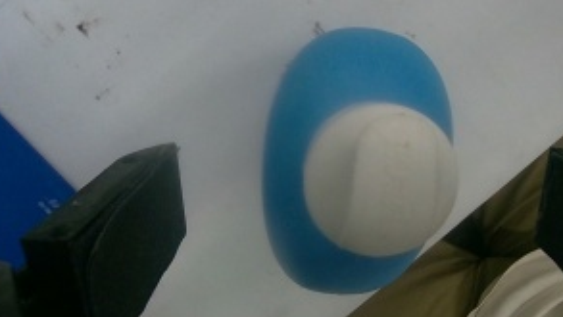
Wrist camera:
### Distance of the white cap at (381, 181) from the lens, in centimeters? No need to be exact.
In camera coordinates, the white cap at (381, 181) has a depth of 8cm.

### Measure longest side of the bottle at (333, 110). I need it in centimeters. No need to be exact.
Measured along its longest side, the bottle at (333, 110) is about 7cm.

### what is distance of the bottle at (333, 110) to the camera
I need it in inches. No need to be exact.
The distance from the camera to the bottle at (333, 110) is 4in.

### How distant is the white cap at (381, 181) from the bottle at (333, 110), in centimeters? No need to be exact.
Taking depth into account, the bottle at (333, 110) and the white cap at (381, 181) are 2cm apart.

